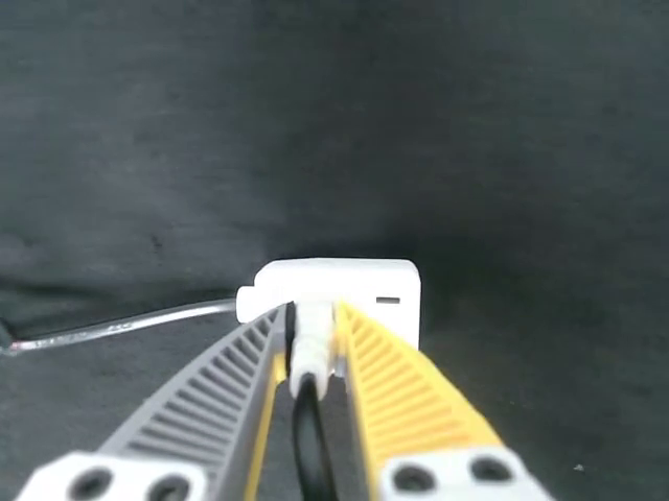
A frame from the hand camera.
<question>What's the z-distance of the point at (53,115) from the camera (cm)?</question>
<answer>16.0 centimetres</answer>
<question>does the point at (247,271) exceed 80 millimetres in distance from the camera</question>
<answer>yes</answer>
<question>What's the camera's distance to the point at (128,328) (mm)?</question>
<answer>170 millimetres</answer>
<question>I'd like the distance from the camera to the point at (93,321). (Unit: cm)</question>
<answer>17.2 centimetres</answer>
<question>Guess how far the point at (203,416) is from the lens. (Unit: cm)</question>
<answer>8.7 centimetres</answer>
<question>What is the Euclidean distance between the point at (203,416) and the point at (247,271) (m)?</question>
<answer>0.078 metres</answer>
